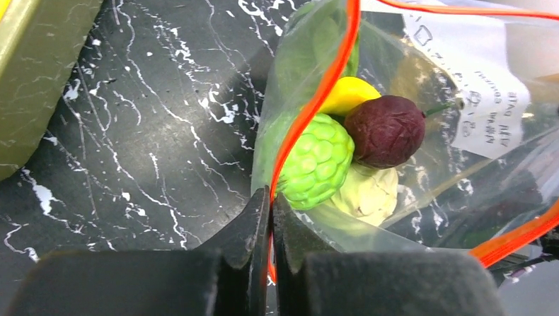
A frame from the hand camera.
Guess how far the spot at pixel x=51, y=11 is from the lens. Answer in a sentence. The camera sees the spot at pixel x=51, y=11 at a depth of 16.8cm.
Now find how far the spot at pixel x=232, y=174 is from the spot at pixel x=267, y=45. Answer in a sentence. As the crow flies, the spot at pixel x=267, y=45 to the spot at pixel x=232, y=174 is 15.9cm.
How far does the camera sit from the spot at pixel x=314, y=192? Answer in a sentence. In this image, the depth of the spot at pixel x=314, y=192 is roughly 20.9cm.
